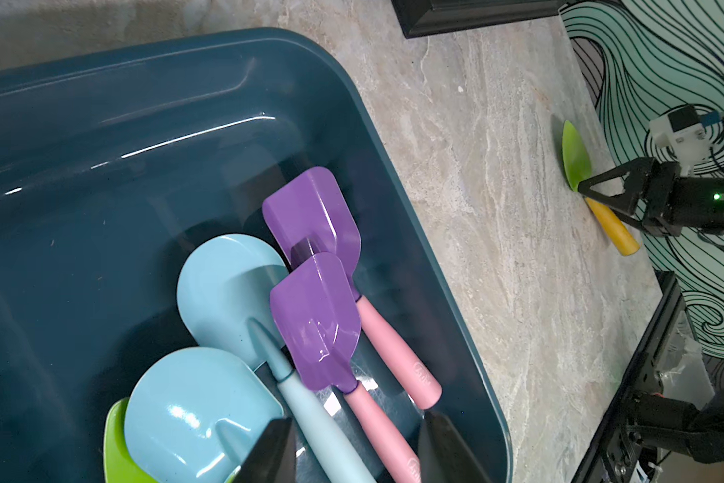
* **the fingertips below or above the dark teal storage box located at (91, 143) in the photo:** below
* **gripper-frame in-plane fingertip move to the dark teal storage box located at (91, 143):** left: 15.3cm / up: 4.7cm
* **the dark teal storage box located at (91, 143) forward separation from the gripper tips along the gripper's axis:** 13.3cm
